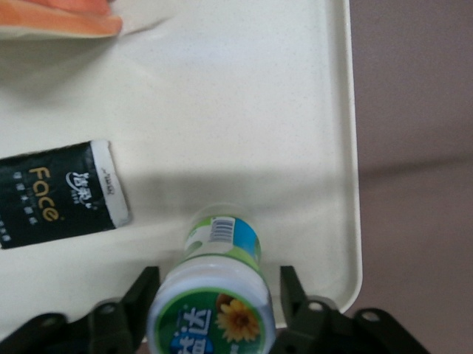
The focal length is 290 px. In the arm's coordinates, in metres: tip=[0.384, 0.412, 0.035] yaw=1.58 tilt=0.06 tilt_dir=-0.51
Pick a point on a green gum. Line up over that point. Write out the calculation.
Green gum: pixel (222, 240)
Going straight down, the gripper lands at: (221, 275)
Gap right in the image ≈ 0.000 m
Gap up in the image ≈ 0.021 m
Image right, in the arm's axes = (cos(yaw), sin(yaw)) = (cos(1.58), sin(1.58)) = (-0.009, 1.000)
Image up, in the arm's axes = (-sin(yaw), cos(yaw)) = (-1.000, -0.009)
Move = gap right × image right + gap up × image up = 0.000 × (-0.009, 1.000) + 0.021 × (-1.000, -0.009) = (-0.021, 0.000) m
Target = tip + move = (0.384, 0.412) + (-0.021, 0.000) = (0.363, 0.412) m
Distance to move = √((-0.021)² + 0.000²) = 0.021 m
Lined up before the move (within 0.02 m)? 0.021 ≥ 0.02, so no
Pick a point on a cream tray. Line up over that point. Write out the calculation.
Cream tray: pixel (259, 110)
Going straight down, the gripper lands at: (221, 275)
Gap right in the image ≈ 0.022 m
Gap up in the image ≈ 0.089 m
Image right, in the arm's axes = (cos(yaw), sin(yaw)) = (cos(1.58), sin(1.58)) = (-0.009, 1.000)
Image up, in the arm's axes = (-sin(yaw), cos(yaw)) = (-1.000, -0.009)
Move = gap right × image right + gap up × image up = 0.022 × (-0.009, 1.000) + 0.089 × (-1.000, -0.009) = (-0.089, 0.021) m
Target = tip + move = (0.384, 0.412) + (-0.089, 0.021) = (0.295, 0.433) m
Distance to move = √((-0.089)² + 0.021²) = 0.091 m
Lined up before the move (within 0.02 m)? 0.091 ≥ 0.02, so no
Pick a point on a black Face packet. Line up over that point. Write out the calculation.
Black Face packet: pixel (51, 195)
Going straight down, the gripper lands at: (221, 275)
Gap right in the image ≈ -0.097 m
Gap up in the image ≈ 0.044 m
Image right, in the arm's axes = (cos(yaw), sin(yaw)) = (cos(1.58), sin(1.58)) = (-0.009, 1.000)
Image up, in the arm's axes = (-sin(yaw), cos(yaw)) = (-1.000, -0.009)
Move = gap right × image right + gap up × image up = -0.097 × (-0.009, 1.000) + 0.044 × (-1.000, -0.009) = (-0.043, -0.097) m
Target = tip + move = (0.384, 0.412) + (-0.043, -0.097) = (0.341, 0.315) m
Distance to move = √((-0.043)² + (-0.097)²) = 0.106 m
Lined up before the move (within 0.02 m)? 0.106 ≥ 0.02, so no
